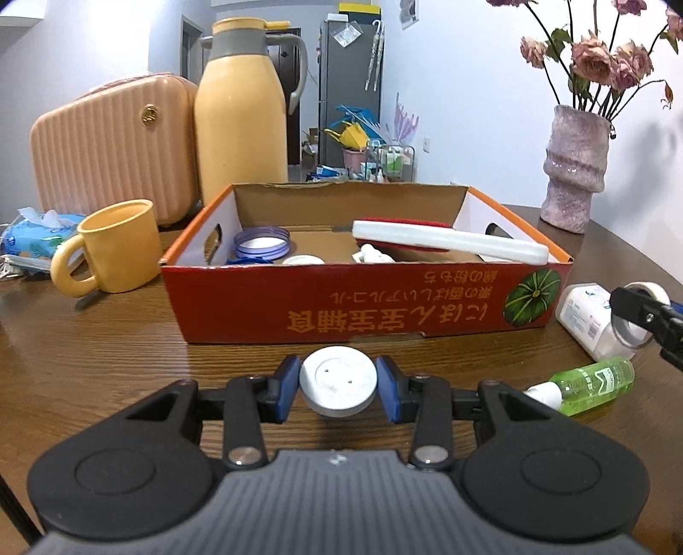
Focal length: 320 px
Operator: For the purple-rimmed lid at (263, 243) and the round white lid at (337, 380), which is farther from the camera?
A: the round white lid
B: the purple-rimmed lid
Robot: B
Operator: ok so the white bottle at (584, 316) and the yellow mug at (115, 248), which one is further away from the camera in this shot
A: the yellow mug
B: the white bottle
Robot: A
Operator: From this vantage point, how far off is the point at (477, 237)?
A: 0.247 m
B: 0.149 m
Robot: A
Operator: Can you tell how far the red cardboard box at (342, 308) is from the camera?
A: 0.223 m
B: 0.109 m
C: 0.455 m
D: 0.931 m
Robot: A
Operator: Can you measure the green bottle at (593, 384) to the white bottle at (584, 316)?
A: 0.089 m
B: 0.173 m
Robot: A
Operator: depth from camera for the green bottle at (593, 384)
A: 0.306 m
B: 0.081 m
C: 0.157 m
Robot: C
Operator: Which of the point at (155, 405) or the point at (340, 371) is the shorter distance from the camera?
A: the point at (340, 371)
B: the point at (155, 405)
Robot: B
